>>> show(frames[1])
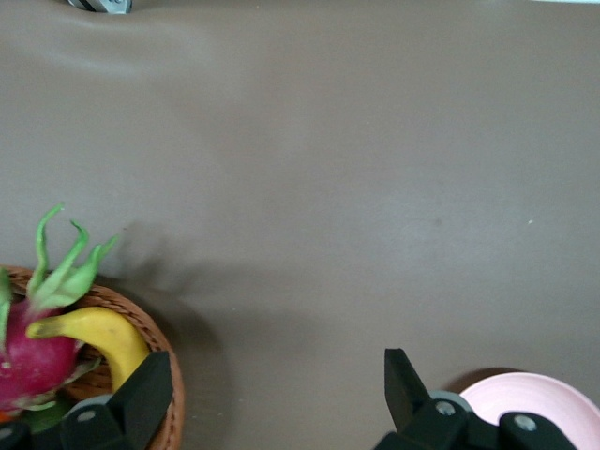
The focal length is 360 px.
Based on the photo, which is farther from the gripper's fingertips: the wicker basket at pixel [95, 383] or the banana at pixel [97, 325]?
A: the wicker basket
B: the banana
A
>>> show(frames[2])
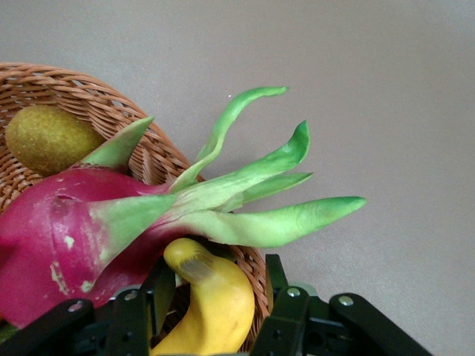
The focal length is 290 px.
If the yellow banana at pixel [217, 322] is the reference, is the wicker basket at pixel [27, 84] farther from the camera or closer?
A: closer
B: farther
B
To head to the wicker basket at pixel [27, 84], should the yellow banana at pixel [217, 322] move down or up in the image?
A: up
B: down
A
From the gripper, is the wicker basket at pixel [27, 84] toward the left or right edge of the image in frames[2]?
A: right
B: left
B
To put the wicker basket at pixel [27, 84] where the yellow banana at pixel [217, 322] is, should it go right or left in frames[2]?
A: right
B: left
A
